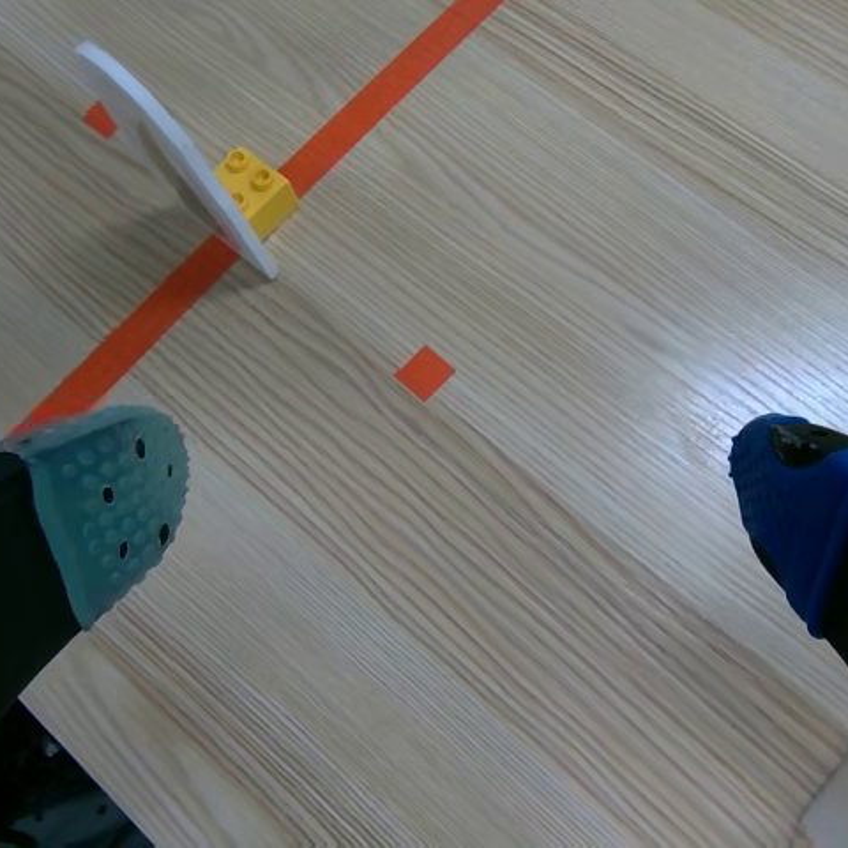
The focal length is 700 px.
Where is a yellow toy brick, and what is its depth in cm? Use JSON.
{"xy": [258, 189], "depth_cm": 31.0}
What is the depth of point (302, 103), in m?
0.344
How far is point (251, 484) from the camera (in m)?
0.298
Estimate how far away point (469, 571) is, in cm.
28.8
